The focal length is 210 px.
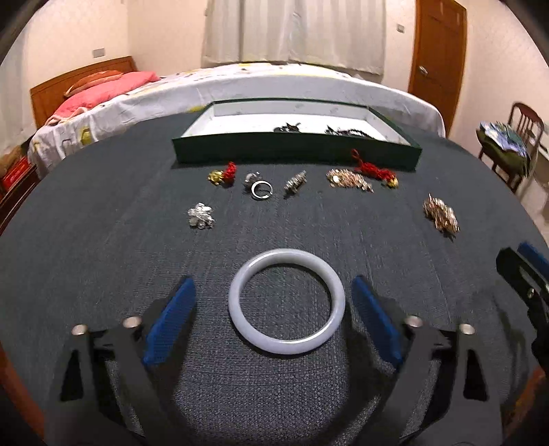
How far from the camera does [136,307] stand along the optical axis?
110mm

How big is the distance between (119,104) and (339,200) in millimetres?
816

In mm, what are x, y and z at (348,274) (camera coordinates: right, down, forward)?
(50, 36, 134)

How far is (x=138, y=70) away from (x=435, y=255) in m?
2.61

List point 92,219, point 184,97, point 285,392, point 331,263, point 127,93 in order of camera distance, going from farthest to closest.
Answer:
1. point 127,93
2. point 184,97
3. point 92,219
4. point 331,263
5. point 285,392

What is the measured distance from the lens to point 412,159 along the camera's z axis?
23.6 centimetres

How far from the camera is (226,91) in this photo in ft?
1.73

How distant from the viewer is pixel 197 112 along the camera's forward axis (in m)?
0.52

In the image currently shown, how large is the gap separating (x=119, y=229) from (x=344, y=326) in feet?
0.66

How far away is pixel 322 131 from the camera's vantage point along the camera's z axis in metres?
0.32

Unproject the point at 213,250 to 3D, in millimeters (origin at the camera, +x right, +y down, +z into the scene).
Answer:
(-44, 21, 149)

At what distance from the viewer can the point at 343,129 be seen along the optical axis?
334 mm

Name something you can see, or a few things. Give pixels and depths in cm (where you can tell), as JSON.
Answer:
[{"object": "red-and-gold charm", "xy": [223, 174], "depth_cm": 20.7}, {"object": "pale bangle", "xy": [286, 346]}, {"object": "silver clip", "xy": [295, 182], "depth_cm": 19.7}, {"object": "silver ring", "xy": [260, 189]}, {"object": "green tray", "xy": [295, 152], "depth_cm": 23.8}, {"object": "red knot charm", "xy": [374, 169], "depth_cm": 21.8}]

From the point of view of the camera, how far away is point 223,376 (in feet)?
0.28

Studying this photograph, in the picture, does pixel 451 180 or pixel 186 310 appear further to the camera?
pixel 451 180

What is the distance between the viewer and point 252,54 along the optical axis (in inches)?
55.70

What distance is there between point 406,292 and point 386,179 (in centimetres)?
13.7

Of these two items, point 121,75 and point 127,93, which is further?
point 121,75
